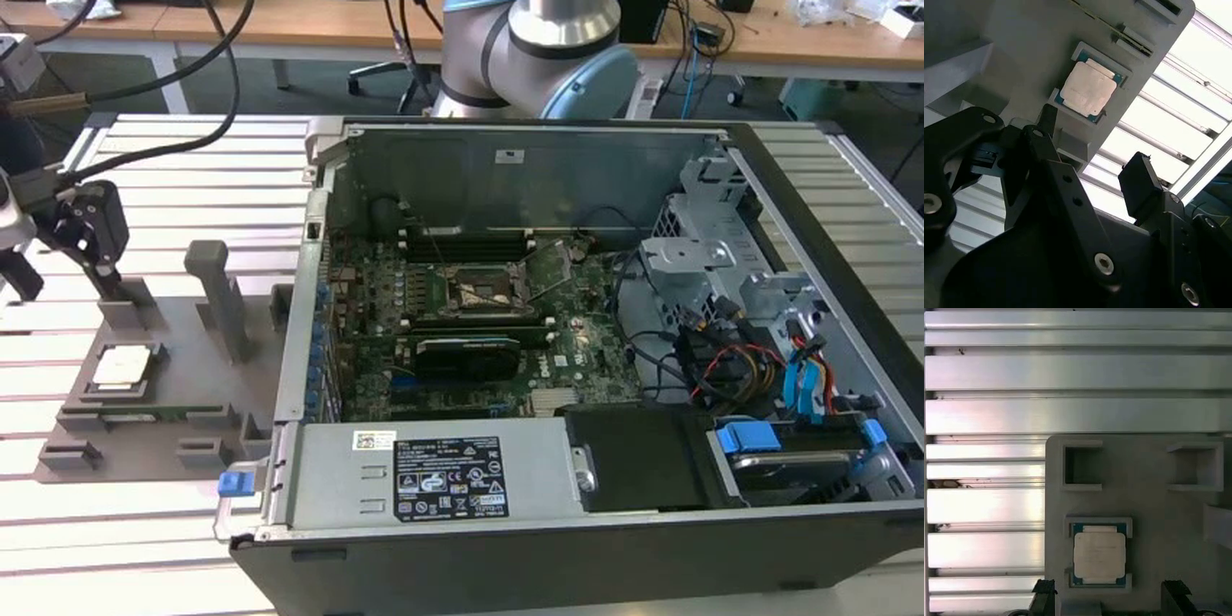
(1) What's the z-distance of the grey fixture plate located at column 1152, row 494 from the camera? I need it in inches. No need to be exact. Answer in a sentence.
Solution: Relative to the camera, the grey fixture plate located at column 1152, row 494 sits at a depth of 10 inches.
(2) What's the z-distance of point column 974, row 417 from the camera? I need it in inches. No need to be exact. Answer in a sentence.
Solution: Relative to the camera, point column 974, row 417 sits at a depth of 11 inches.
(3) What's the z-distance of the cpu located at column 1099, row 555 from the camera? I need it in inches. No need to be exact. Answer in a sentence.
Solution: Relative to the camera, the cpu located at column 1099, row 555 sits at a depth of 10 inches.
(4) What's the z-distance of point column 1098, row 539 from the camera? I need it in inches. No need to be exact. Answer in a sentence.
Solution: Relative to the camera, point column 1098, row 539 sits at a depth of 10 inches.
